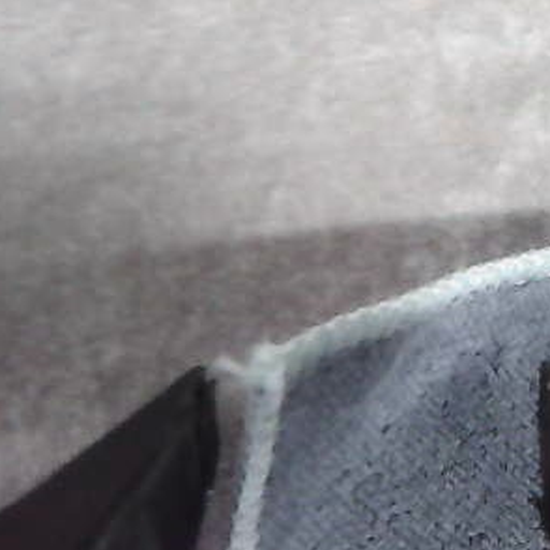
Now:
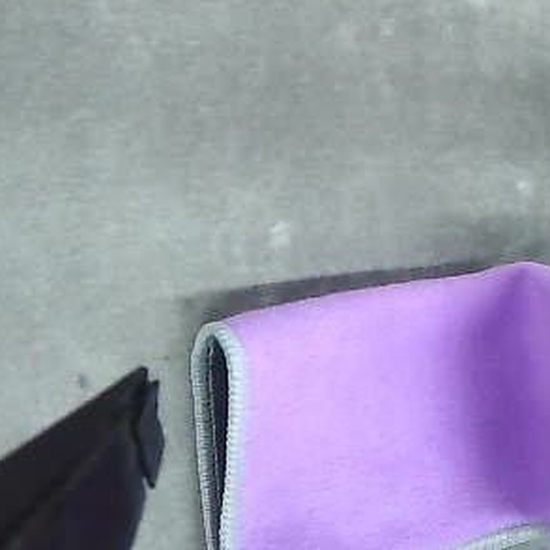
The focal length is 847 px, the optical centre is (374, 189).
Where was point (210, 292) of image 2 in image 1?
out of view
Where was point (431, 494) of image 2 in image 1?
out of view
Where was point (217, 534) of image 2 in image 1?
out of view
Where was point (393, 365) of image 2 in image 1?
out of view
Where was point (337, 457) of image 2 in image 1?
out of view
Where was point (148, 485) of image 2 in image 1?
on the gripper
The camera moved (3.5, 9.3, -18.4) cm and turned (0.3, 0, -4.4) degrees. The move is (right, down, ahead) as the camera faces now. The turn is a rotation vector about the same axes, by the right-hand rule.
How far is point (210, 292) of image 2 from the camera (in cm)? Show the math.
Match in image 1: out of view, so can't triangulate
Estimated depth ≈ 30.8 cm
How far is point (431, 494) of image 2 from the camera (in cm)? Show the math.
Match in image 1: out of view, so can't triangulate
Estimated depth ≈ 32.1 cm
